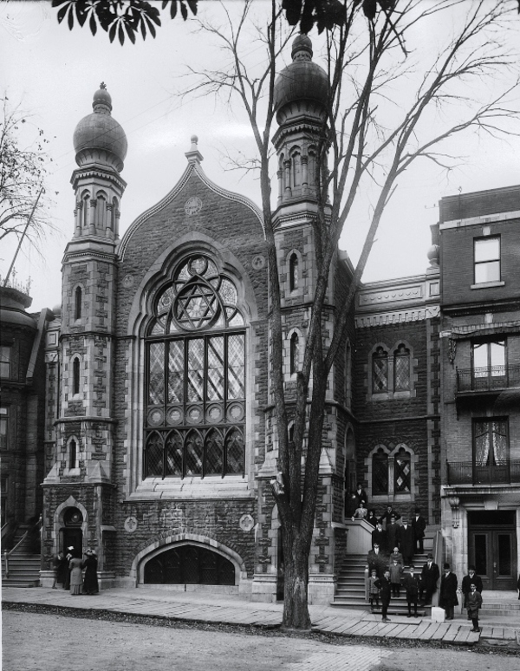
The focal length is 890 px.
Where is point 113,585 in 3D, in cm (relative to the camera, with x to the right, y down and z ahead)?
(-452, 769, 2744)

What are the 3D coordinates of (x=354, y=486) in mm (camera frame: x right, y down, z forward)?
(2875, 4624, 27281)

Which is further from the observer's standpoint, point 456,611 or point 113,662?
point 456,611

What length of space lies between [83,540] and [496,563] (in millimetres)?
12178

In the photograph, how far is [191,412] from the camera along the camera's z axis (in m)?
28.1

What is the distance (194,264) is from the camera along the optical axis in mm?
28938

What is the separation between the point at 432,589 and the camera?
21516 mm

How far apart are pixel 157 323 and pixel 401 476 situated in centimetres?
919

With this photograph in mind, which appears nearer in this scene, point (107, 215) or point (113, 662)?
point (113, 662)

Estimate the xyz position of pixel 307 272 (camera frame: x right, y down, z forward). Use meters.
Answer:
(1.35, -1.80, 25.55)

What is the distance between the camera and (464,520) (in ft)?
77.5

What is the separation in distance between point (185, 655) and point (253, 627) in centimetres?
433

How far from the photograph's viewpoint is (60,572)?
27047mm

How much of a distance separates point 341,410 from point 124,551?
821 centimetres

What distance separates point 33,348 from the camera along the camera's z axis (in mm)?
33156

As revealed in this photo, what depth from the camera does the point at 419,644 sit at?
54.5ft

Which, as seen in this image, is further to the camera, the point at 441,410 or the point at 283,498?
the point at 441,410

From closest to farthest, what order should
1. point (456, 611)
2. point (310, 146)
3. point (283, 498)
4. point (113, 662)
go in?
point (113, 662), point (283, 498), point (456, 611), point (310, 146)

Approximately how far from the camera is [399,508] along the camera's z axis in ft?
89.8

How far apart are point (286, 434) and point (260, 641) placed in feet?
13.9

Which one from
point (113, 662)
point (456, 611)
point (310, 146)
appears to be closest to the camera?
point (113, 662)

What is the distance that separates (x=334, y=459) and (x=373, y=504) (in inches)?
159

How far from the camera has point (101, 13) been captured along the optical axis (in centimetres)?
835
